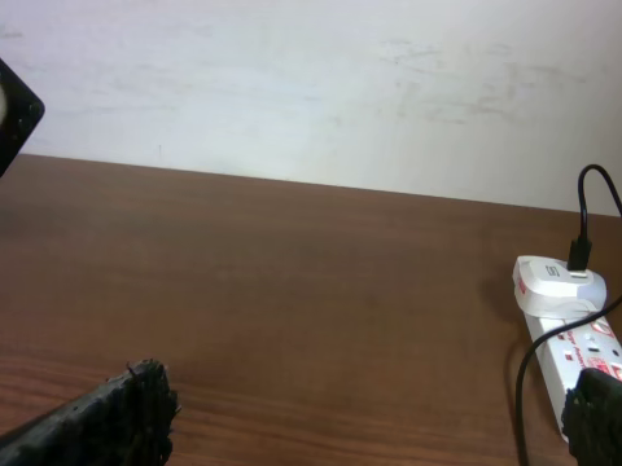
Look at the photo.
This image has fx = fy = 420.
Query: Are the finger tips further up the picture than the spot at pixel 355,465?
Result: Yes.
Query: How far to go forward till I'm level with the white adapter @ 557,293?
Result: Roughly 222 mm.
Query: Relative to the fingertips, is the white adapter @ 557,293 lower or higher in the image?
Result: Higher.
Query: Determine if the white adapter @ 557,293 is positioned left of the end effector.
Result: no
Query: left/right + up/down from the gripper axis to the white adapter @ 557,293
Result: 149 mm right; 118 mm down.
